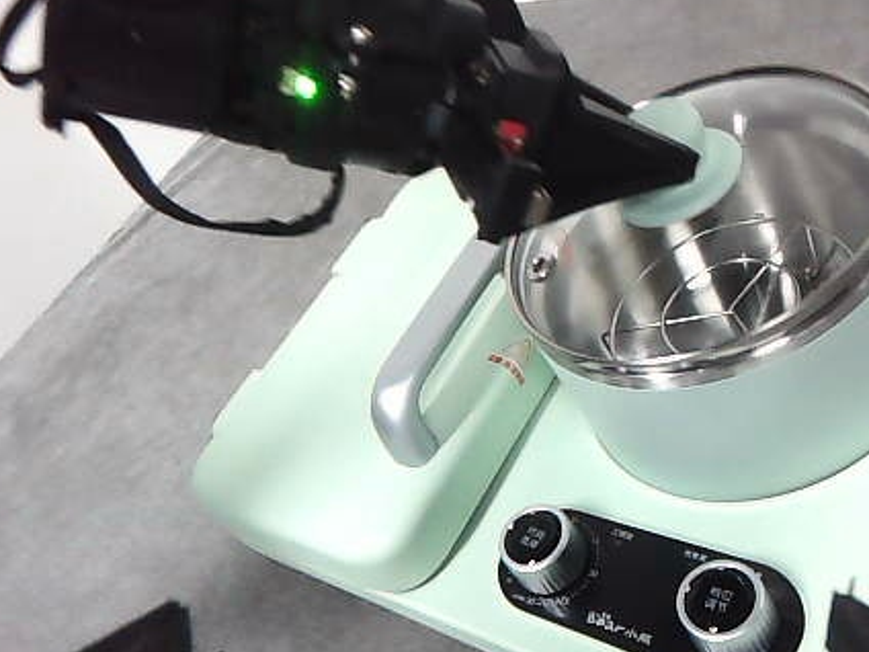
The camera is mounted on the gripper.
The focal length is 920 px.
Are my finger tips less than 0.65 m off from the lid at (820, 124)? Yes
What is the forward (approach-axis) distance from the jaw tips to the steamer at (759, 400)? Give it in m. Reply in plain English. 0.201 m in the pointing direction.
how much to nudge the hand left or right for the steamer at (759, 400)
Give it in m. Reply in plain English. Just about 0.088 m to the right.
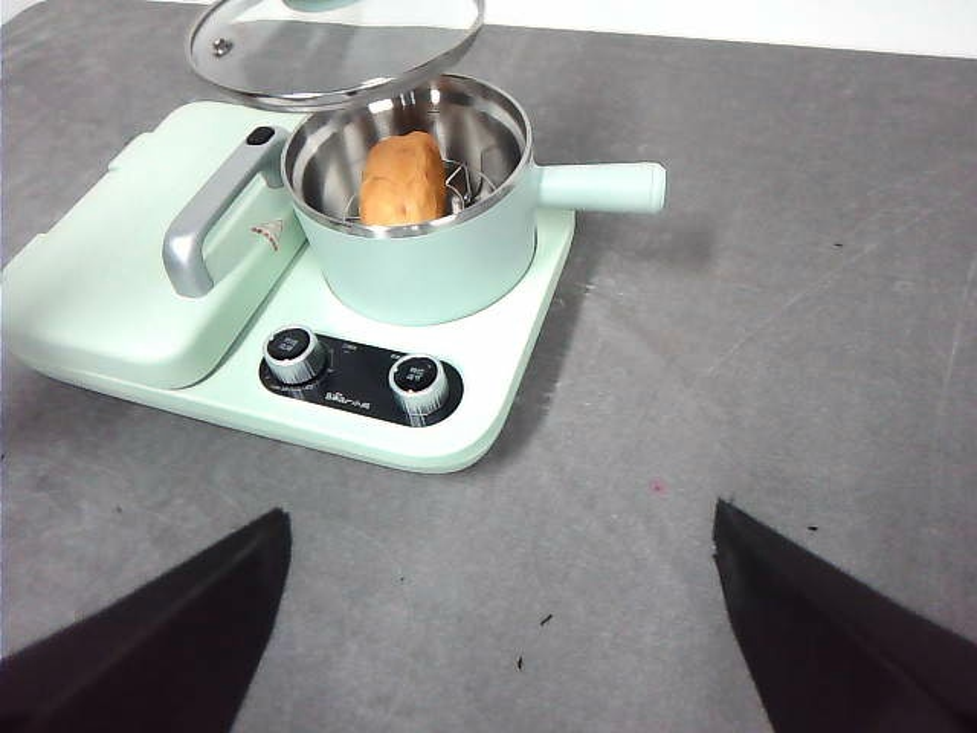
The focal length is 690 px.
Are my finger tips less than 0.2 m off from the orange-brown potato at (403, 177)? No
